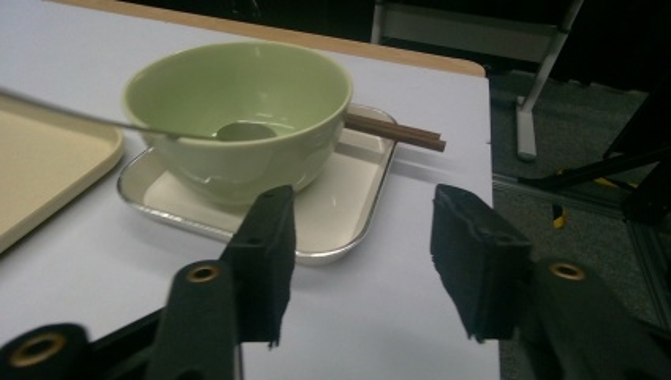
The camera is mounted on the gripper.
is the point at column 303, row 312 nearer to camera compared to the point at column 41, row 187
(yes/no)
yes
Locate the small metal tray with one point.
column 348, row 214
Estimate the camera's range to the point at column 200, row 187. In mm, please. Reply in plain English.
Judging by eye, the point at column 200, row 187 is 180mm from the camera.
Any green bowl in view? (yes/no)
yes
